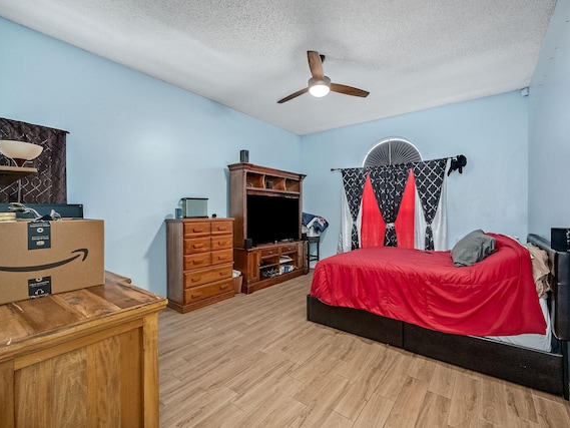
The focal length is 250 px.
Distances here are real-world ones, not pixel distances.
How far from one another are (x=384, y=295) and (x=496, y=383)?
37.0 inches

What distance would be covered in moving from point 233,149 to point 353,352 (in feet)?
11.1

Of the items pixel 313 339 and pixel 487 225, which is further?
pixel 487 225

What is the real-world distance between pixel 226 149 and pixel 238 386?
3289 mm

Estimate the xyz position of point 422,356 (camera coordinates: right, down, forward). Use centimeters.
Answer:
(117, 121, 210)

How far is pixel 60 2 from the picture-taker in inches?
83.3

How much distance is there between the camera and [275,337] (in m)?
2.49

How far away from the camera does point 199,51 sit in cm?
271

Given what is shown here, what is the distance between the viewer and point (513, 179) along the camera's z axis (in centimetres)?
330

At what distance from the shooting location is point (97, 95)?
2.82 meters

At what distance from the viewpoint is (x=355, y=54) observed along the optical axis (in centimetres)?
264

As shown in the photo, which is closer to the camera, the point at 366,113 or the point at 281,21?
the point at 281,21

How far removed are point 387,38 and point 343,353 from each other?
9.58 ft

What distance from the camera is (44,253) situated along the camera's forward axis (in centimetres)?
114

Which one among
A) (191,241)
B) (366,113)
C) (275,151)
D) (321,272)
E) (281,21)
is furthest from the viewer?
(275,151)

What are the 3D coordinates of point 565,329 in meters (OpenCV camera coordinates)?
(1.79, 0.73, 1.52)

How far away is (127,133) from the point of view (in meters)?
3.04

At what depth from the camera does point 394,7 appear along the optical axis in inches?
78.8

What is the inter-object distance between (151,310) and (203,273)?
232 cm

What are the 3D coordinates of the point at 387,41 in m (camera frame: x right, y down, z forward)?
(0.99, -1.67, 2.40)

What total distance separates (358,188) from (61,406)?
4372 mm

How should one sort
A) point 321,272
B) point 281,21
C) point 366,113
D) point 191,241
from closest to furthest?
point 281,21 < point 321,272 < point 191,241 < point 366,113
